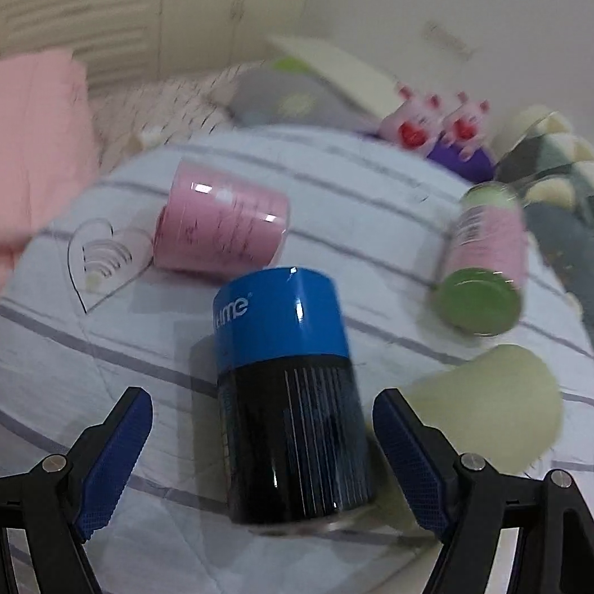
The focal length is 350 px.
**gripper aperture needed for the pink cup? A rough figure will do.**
72 mm

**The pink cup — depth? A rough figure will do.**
196 mm

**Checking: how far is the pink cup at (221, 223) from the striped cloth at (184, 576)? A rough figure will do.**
196 mm

